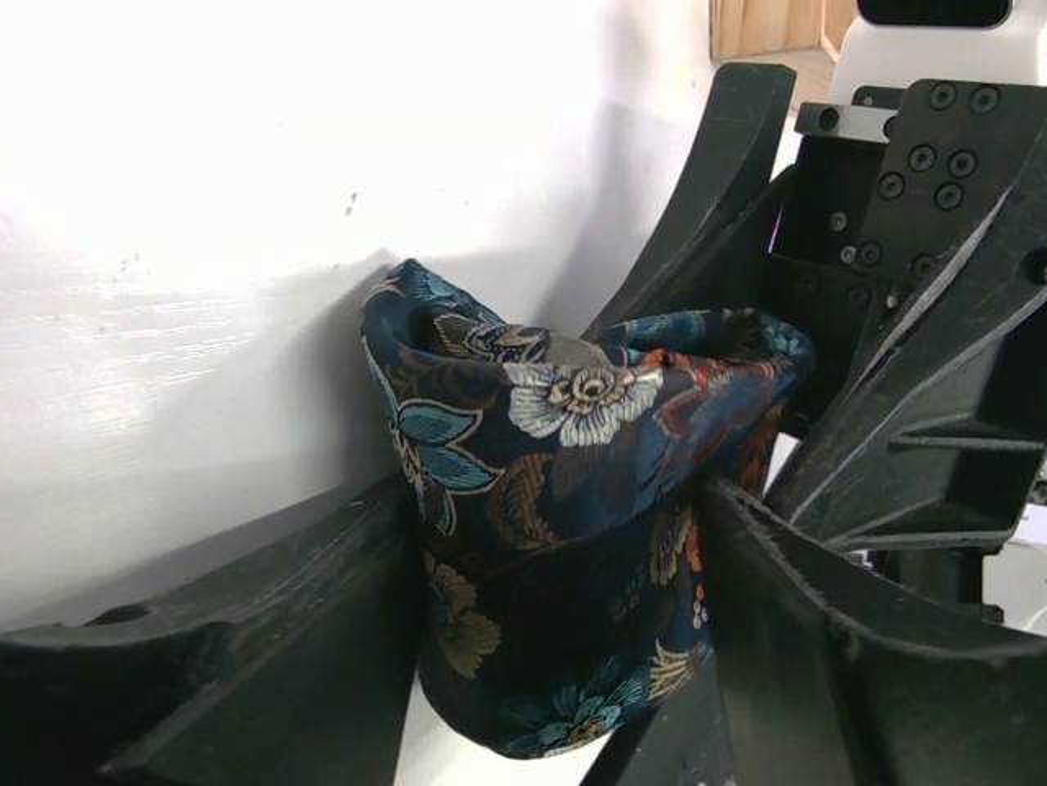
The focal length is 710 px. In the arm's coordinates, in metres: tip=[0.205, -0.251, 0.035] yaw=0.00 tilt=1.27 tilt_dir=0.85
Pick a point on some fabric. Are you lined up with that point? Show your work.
Fabric: pixel (558, 433)
Spot straight below the gripper: (563, 480)
Gap right in the picture ≈ -0.036 m
Gap up in the picture ≈ 0.016 m
Picture right, in the arm's axes = (cos(yaw), sin(yaw)) = (cos(0.00), sin(0.00)) = (1.000, 0.000)
Picture up, in the arm's axes = (-sin(yaw), cos(yaw)) = (0.000, 1.000)
Move = gap right * picture right + gap up * picture up = -0.036 * (1.000, 0.000) + 0.016 * (0.000, 1.000) = (-0.036, 0.016) m
Goal = tip + move = (0.205, -0.251) + (-0.036, 0.016) = (0.169, -0.235) m
Distance to move = sqrt((-0.036)^2 + 0.016^2) = 0.039 m
Lined up (within 0.02 m)? 0.039 >= 0.02, so no
